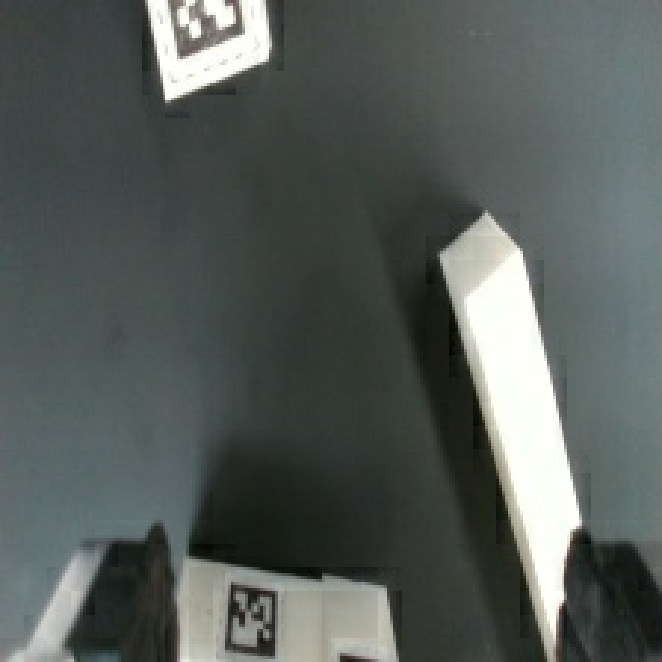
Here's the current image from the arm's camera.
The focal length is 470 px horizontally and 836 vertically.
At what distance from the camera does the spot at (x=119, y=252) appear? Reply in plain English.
That's 17.5 centimeters.
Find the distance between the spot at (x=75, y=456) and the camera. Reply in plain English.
19.0 centimeters or so.
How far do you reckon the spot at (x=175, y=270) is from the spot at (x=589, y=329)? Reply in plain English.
I'd say 17.1 centimeters.
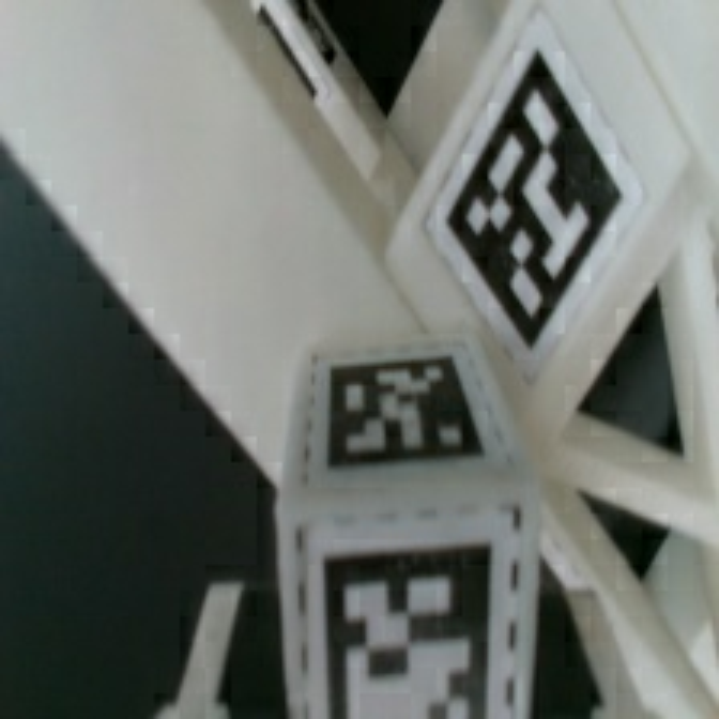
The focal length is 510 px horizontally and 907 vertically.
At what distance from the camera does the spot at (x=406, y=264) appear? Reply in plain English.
That's 8.6 centimeters.
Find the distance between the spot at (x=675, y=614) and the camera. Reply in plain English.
18.5 centimeters or so.
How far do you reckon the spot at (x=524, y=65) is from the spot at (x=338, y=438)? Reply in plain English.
I'd say 4.4 centimeters.
